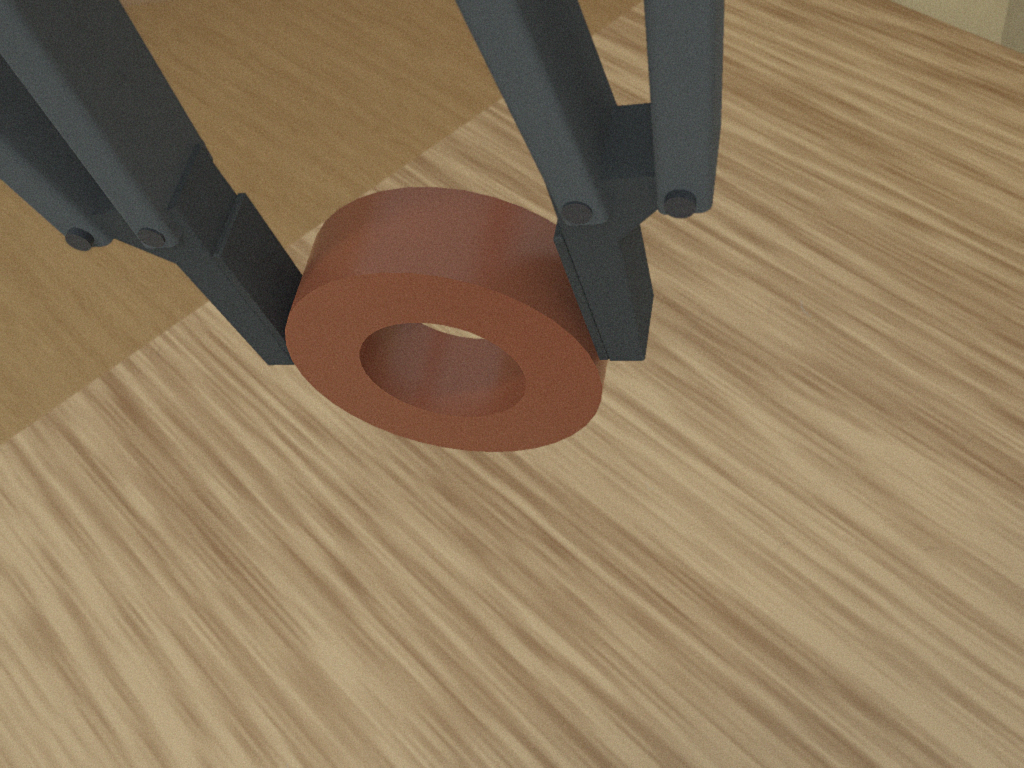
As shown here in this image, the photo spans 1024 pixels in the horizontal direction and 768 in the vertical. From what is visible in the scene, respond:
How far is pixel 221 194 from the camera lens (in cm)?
19.6

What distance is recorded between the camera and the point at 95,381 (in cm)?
54.1

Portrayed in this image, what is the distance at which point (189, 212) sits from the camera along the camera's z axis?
187 millimetres

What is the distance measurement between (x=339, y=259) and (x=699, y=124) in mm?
73

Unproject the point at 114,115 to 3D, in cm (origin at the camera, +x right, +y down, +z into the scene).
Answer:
(-6.1, -4.1, 16.9)

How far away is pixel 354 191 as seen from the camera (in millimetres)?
2023

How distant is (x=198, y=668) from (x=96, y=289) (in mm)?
1648

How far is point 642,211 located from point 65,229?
0.327ft

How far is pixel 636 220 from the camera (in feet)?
0.541

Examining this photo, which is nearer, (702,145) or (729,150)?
(702,145)

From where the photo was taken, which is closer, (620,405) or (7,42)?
(7,42)

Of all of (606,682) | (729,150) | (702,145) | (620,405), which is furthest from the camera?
(729,150)

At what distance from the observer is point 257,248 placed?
0.667 feet

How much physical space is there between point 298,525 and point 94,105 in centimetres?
32.8

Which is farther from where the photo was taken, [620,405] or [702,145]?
[620,405]

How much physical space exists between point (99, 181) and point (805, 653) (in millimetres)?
323

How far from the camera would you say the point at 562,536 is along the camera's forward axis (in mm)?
456

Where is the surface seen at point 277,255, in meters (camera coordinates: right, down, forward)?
(-0.045, -0.024, 0.210)

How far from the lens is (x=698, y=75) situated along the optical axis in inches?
5.39

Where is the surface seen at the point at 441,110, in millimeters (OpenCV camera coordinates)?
(-136, -528, 2138)

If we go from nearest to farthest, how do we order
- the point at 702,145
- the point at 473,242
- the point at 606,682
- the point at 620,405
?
the point at 702,145
the point at 473,242
the point at 606,682
the point at 620,405

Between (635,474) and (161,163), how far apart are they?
31.8cm

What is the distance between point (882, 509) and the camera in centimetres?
44.5
